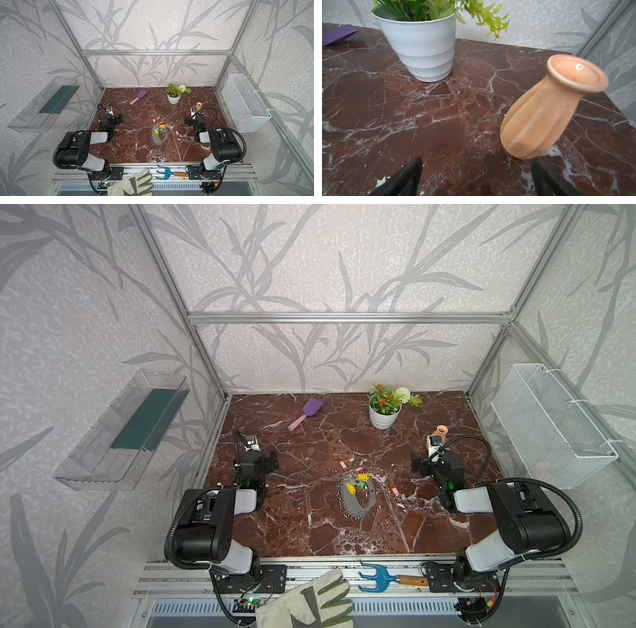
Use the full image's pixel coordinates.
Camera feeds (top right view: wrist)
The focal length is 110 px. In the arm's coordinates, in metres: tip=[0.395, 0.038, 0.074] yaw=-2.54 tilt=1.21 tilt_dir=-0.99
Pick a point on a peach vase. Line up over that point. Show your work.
Peach vase: pixel (547, 110)
Going straight down, the gripper lands at: (470, 177)
Gap right in the picture: about 0.060 m
Gap up in the picture: about 0.028 m
Picture right, in the arm's axes = (cos(yaw), sin(yaw)) = (cos(-2.54), sin(-2.54)) = (-0.824, -0.566)
Picture up, in the arm's axes = (-sin(yaw), cos(yaw)) = (0.566, -0.824)
Move = gap right * picture right + gap up * picture up = 0.060 * (-0.824, -0.566) + 0.028 * (0.566, -0.824) = (-0.034, -0.057) m
Goal = tip + move = (0.395, 0.038) + (-0.034, -0.057) = (0.361, -0.019) m
Distance to move = sqrt((-0.034)^2 + (-0.057)^2) = 0.066 m
Lined up already (within 0.02 m)? 0.066 >= 0.02, so no
